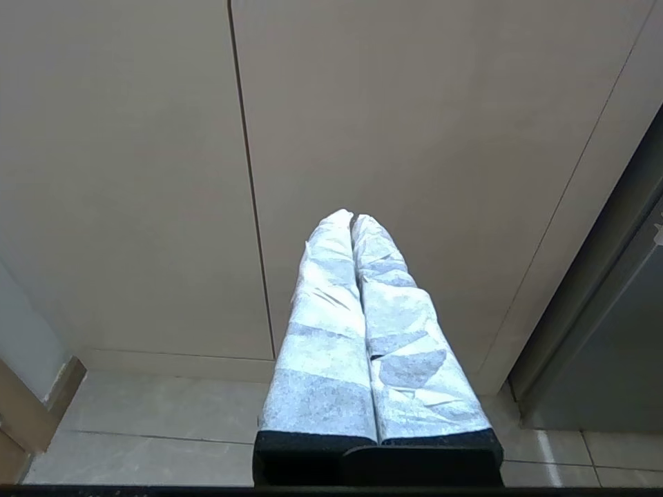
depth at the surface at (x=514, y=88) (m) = 0.550
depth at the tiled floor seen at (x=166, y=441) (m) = 0.976
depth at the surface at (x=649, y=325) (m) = 0.732
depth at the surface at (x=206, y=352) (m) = 0.996
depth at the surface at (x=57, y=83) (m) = 0.546
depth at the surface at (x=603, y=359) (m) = 0.809
